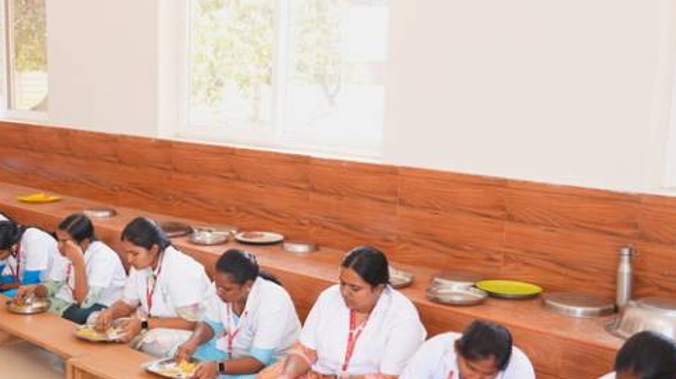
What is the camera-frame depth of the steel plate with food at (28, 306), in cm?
541.4
